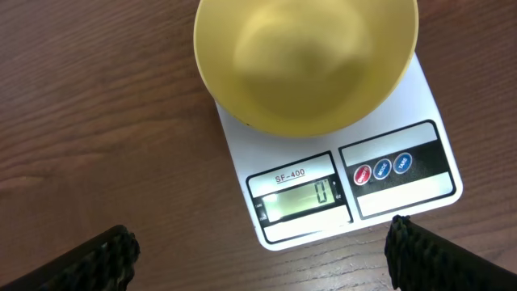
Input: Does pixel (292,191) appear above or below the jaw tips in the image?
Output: Above.
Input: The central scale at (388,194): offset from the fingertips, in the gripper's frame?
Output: 9.3 cm to the right, 4.2 cm down, 8.4 cm forward.
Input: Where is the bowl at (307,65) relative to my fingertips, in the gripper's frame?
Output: 3.3 cm to the right, 4.2 cm up, 11.9 cm forward.
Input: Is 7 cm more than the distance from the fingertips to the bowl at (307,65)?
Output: Nope.
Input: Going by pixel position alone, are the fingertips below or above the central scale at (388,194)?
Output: Below.
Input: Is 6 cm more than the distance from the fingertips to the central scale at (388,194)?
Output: Nope.
